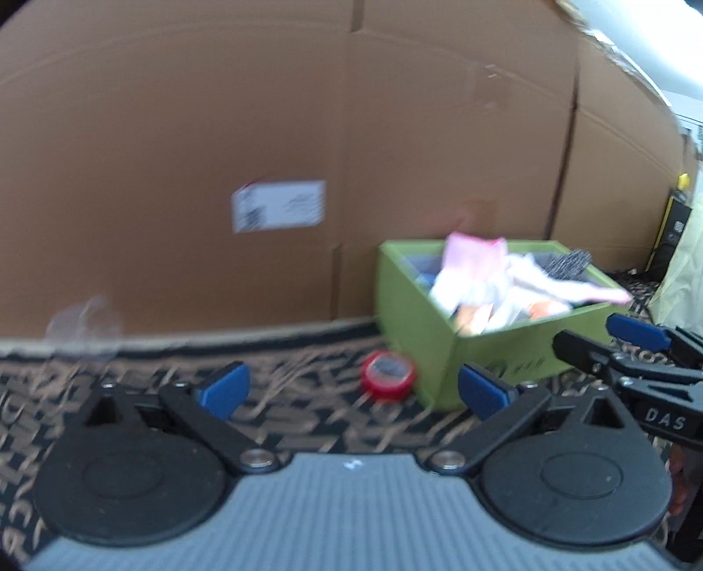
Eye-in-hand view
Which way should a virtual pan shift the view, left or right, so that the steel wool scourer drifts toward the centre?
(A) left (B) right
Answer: B
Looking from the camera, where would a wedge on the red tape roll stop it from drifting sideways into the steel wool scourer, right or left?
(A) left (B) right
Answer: B
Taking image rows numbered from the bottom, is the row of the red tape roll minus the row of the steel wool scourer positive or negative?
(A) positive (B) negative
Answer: B
